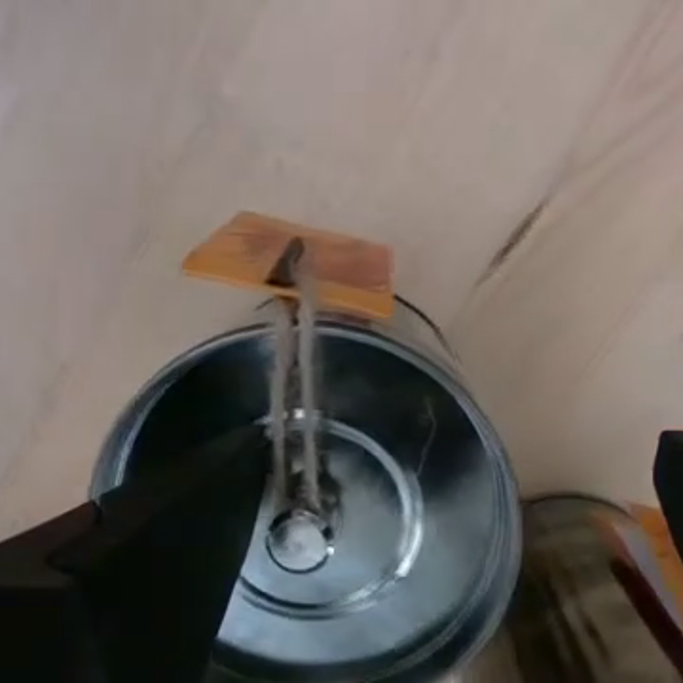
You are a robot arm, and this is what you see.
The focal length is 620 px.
Operator: Gripper-to-silvery holder at (304,503) alignment offset, please. (Unit: cm)
Robot: left by 2.6, down by 0.5
